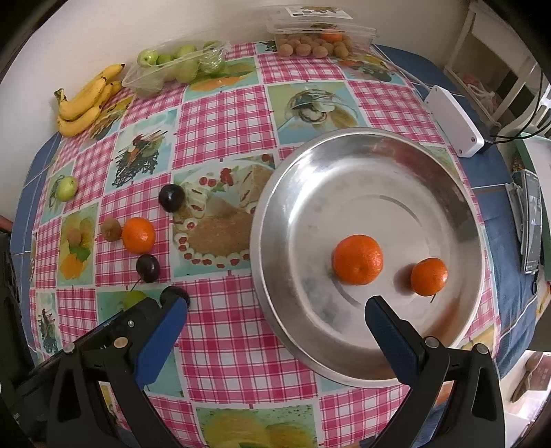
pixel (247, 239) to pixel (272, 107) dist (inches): 6.7
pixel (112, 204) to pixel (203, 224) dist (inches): 5.6
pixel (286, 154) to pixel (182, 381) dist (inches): 9.9
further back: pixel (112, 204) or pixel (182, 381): pixel (112, 204)
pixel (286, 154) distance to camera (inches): 8.2
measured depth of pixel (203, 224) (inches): 7.7
